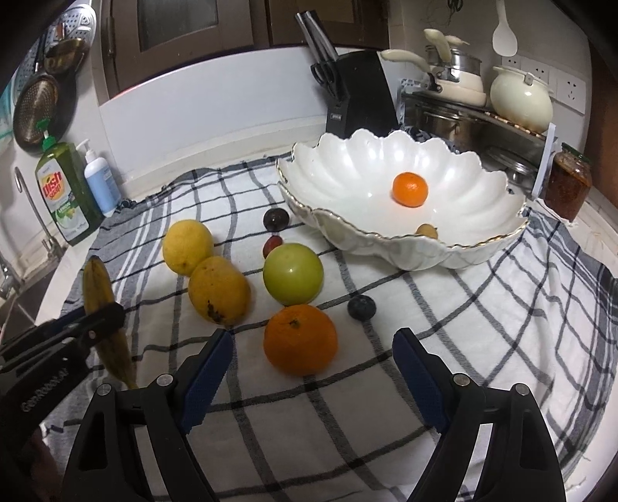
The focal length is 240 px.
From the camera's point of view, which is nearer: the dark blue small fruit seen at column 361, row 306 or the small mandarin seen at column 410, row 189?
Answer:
The dark blue small fruit.
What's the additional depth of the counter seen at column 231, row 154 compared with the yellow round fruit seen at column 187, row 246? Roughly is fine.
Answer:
28 cm.
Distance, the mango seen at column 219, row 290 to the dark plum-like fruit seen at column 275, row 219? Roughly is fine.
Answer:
12 cm.
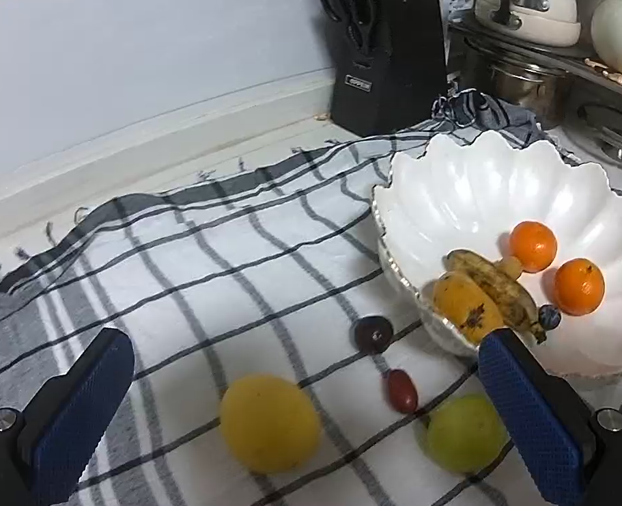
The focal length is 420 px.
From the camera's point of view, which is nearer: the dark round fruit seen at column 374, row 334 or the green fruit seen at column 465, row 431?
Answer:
The green fruit.
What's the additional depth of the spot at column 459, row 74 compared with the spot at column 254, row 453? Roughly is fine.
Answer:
39 cm.
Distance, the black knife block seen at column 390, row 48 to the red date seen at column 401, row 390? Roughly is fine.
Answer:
37 cm.
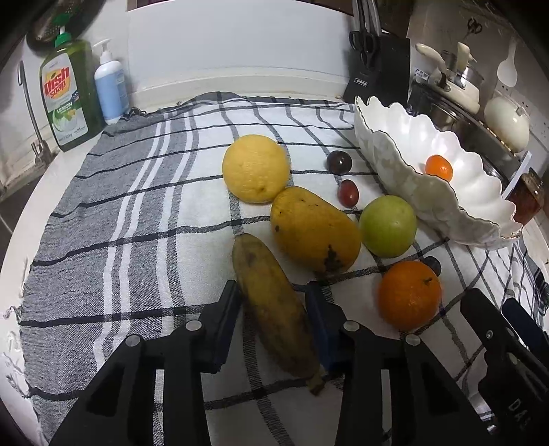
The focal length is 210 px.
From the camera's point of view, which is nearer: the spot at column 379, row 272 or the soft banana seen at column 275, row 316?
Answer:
The soft banana seen at column 275, row 316.
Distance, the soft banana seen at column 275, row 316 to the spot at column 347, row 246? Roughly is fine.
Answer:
6 cm.
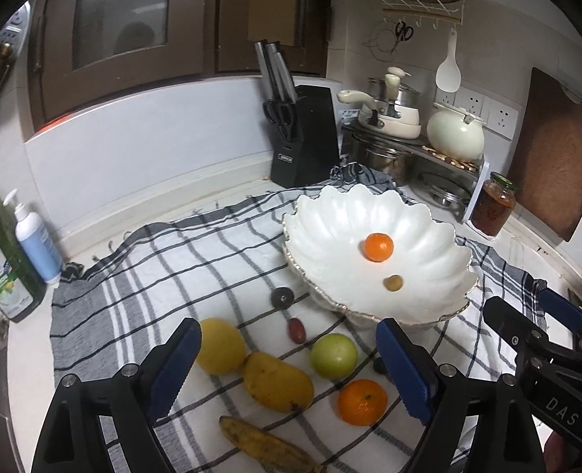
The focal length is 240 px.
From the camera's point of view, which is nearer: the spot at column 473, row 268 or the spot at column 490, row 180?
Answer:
The spot at column 473, row 268.
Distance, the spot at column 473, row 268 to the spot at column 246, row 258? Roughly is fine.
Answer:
41 cm.
